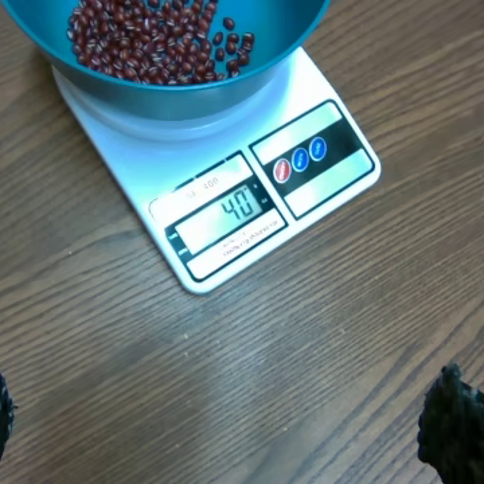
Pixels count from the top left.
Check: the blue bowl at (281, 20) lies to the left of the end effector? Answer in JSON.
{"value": false}
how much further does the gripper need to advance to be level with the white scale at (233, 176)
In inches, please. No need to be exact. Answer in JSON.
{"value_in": 7}
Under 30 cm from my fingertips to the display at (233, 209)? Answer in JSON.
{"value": true}
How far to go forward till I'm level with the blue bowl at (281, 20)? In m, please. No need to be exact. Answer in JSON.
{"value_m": 0.22}
